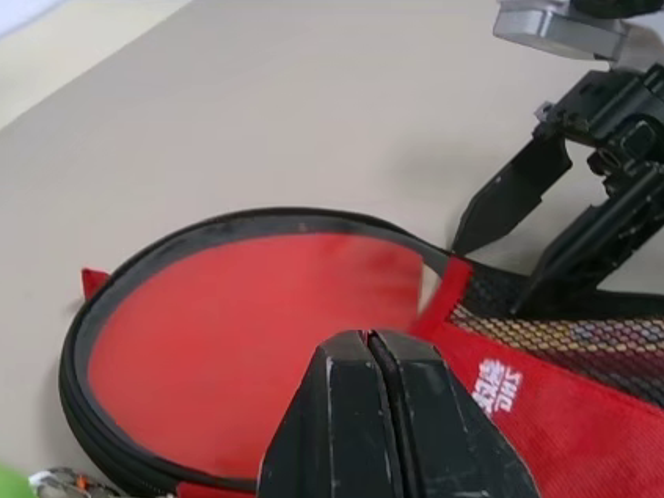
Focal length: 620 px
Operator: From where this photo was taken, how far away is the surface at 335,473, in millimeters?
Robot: around 61 millimeters
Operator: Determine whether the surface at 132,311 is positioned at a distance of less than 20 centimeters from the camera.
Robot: no
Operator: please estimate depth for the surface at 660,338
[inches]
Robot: around 9.9 inches
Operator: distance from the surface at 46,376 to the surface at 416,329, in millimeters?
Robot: around 171 millimeters
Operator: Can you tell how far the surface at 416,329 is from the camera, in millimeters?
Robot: around 265 millimeters
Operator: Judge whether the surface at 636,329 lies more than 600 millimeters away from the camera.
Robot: no
